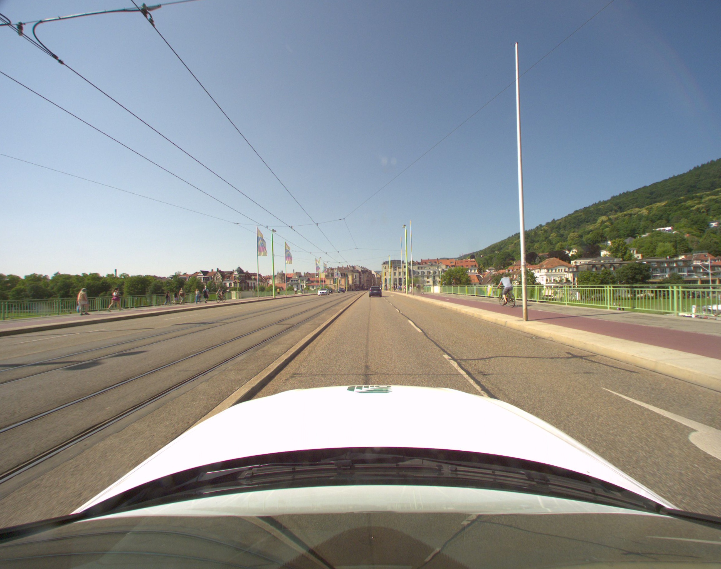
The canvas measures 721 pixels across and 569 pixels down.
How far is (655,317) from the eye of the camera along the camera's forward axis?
28.6 feet

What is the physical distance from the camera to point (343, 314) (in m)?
13.9

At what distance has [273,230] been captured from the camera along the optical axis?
42905 mm

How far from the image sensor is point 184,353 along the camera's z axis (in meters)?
5.96

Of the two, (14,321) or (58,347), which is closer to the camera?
(58,347)

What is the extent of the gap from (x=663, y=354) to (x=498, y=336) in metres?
3.42

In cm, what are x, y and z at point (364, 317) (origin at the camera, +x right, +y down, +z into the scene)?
(-5, 160, 1275)

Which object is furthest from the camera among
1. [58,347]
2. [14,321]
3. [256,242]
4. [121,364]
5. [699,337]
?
[256,242]

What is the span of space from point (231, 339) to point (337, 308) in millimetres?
9509

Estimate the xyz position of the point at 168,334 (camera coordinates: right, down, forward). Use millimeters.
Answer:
(-6473, 1667, 8880)

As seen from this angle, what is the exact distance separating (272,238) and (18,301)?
95.0 ft

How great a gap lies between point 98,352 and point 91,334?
5224 mm

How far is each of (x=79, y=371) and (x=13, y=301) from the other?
17.7 m

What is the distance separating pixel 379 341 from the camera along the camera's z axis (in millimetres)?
7363

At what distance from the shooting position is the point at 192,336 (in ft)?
26.3

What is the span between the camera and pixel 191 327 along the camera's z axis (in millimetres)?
10157

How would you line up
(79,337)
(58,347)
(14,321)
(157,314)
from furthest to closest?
(157,314) > (14,321) > (79,337) > (58,347)

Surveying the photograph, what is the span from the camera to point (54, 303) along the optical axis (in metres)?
17.0

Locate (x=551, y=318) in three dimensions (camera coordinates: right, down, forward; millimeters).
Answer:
(6506, 1244, 9451)

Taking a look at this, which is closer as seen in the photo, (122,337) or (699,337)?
(699,337)

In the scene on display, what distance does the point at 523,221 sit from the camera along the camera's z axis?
9.65 meters

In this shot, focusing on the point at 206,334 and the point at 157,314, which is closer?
the point at 206,334

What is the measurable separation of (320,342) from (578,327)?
7.20m
